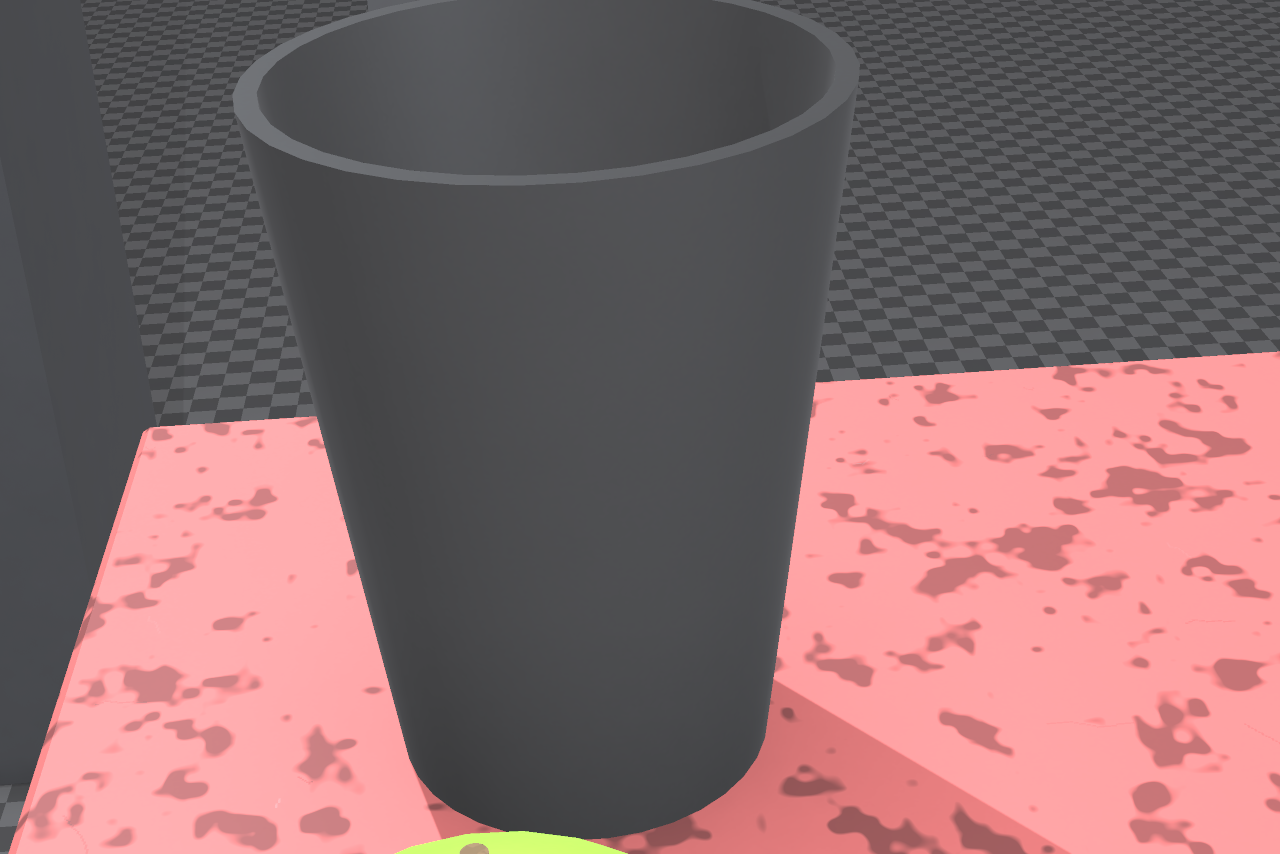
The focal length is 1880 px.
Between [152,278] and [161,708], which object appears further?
[152,278]

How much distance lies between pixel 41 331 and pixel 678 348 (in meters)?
1.377

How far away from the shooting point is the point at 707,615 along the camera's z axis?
24.8cm

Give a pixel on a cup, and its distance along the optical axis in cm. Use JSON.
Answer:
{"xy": [563, 371], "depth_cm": 21.9}

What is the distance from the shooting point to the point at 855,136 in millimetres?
3110

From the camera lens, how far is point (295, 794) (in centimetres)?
27.5

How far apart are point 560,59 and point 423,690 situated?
0.305ft

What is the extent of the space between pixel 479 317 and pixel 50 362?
4.573 ft

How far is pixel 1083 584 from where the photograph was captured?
1.036 feet

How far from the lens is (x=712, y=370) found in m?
0.225

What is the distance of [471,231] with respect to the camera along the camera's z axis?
208 millimetres

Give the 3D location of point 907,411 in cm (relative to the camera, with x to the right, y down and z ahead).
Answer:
(5.3, -0.3, 37.1)

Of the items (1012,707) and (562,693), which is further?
(1012,707)

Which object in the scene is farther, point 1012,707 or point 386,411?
point 1012,707

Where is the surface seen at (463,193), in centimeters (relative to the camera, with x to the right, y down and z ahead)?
(-1.9, -2.6, 20.6)

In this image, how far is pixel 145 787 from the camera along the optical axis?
278 millimetres

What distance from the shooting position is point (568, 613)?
24.0cm

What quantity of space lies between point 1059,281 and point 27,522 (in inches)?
59.44
